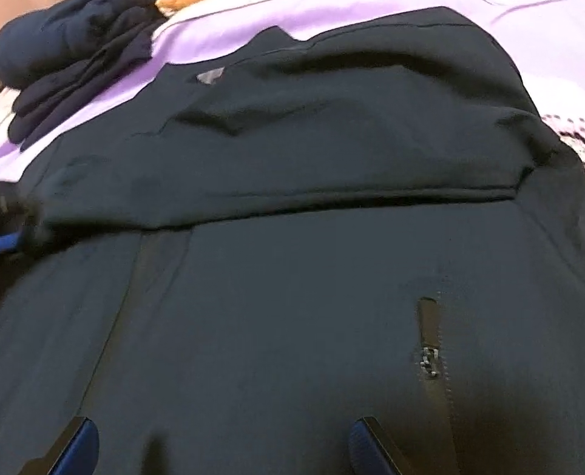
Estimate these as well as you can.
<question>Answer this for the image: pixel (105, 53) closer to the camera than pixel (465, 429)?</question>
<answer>Nope</answer>
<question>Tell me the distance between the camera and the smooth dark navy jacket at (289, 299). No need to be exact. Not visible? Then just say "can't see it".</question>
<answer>Around 154 mm</answer>
